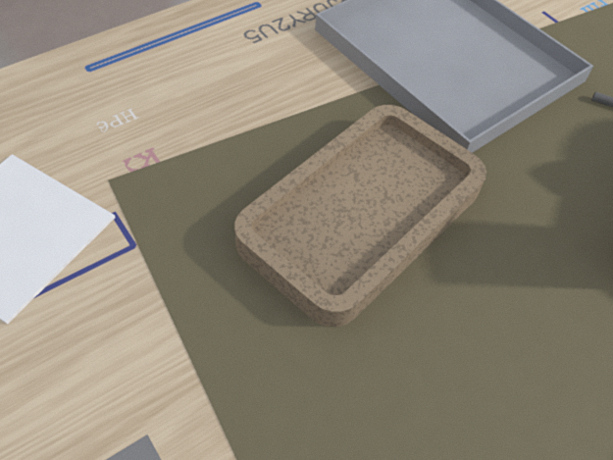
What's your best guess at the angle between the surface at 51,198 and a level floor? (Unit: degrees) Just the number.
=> 0
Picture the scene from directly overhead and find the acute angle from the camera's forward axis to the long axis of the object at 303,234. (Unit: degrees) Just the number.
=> 39
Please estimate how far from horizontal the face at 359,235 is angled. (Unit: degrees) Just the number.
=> 0
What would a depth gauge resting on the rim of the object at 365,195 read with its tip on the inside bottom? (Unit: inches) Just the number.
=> 0.3
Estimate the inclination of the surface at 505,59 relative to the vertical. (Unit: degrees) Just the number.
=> 90
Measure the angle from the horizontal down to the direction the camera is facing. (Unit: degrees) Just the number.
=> 55
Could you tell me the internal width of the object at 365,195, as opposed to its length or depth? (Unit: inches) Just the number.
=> 2.4
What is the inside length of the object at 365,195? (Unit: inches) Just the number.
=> 4.6
